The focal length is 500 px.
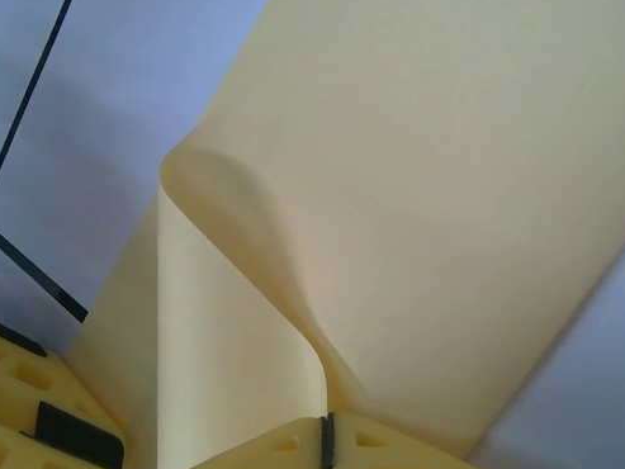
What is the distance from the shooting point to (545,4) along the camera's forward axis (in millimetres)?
93

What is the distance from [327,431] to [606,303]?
0.05 m

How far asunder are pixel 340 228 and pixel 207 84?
5.6 centimetres

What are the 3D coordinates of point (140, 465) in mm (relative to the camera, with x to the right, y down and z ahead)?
(-42, 56, 118)

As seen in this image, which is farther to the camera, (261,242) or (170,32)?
(170,32)

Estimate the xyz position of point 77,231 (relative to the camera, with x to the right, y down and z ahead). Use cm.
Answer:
(-6.7, -0.1, 14.4)

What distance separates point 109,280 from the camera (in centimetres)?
13.4

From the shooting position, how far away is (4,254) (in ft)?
0.52

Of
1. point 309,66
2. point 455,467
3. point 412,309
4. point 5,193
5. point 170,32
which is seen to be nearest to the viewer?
point 455,467

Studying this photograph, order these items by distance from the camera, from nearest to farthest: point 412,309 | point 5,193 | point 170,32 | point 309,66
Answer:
1. point 412,309
2. point 309,66
3. point 170,32
4. point 5,193

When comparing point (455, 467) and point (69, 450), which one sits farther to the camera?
point (69, 450)

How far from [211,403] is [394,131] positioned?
7.1cm

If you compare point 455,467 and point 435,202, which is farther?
point 435,202

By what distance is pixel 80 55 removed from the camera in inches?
6.22

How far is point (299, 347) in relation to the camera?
0.339 ft

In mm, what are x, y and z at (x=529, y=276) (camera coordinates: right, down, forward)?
(37, 7, 86)

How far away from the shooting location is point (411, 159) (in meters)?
0.10

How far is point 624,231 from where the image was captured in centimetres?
8.0

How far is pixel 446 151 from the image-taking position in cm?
9.6

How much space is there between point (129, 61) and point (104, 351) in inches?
3.23

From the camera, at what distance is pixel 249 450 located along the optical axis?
7.5cm

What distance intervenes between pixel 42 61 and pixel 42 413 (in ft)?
0.38

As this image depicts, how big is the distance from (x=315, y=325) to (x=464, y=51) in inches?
2.43
